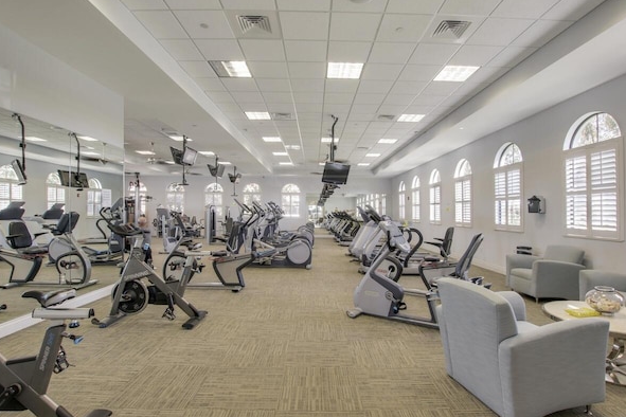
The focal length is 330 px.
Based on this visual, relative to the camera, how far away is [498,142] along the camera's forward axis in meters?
7.43

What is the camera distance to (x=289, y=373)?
2.76 m

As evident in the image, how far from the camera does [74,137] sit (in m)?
4.82

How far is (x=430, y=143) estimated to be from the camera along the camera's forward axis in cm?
876

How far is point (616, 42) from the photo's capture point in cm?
358

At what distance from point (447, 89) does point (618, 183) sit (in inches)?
113

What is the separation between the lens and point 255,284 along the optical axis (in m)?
6.10

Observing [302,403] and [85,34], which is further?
[85,34]

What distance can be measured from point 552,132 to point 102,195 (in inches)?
312

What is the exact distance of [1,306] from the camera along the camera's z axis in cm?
405

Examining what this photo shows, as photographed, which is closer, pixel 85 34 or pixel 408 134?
pixel 85 34

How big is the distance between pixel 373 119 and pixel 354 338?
553cm

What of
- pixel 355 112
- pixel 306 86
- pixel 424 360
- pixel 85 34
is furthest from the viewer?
pixel 355 112

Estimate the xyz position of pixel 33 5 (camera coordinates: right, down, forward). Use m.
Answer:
(-2.60, -1.89, 3.08)

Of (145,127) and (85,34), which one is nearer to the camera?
(85,34)

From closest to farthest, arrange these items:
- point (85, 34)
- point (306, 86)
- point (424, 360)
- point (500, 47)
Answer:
point (424, 360), point (85, 34), point (500, 47), point (306, 86)

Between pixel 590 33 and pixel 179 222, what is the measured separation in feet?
27.4

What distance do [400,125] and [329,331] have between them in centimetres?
610

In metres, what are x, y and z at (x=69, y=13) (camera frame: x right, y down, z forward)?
(-2.35, -1.89, 3.19)

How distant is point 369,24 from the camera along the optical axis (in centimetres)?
386

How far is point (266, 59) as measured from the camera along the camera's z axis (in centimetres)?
476

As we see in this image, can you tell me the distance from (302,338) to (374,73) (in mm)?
4059

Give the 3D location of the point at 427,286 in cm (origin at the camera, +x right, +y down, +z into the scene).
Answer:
(184, 125, 521)
